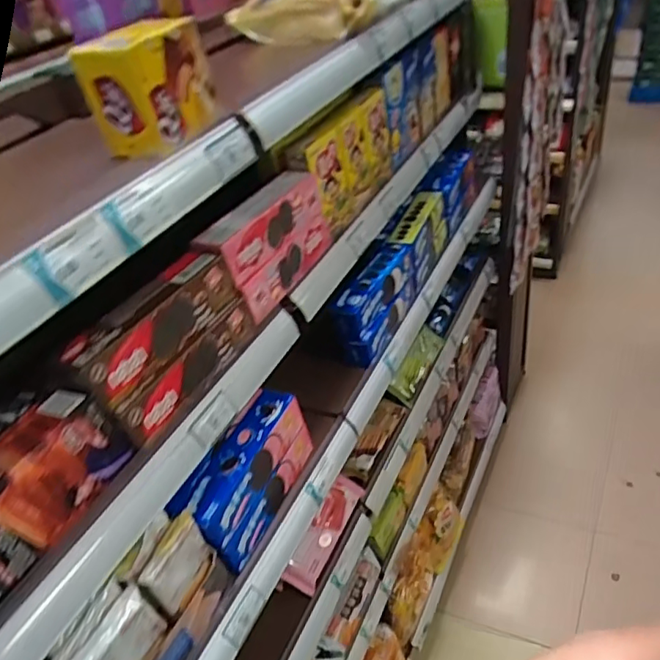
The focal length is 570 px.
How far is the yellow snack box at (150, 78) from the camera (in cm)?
52.0
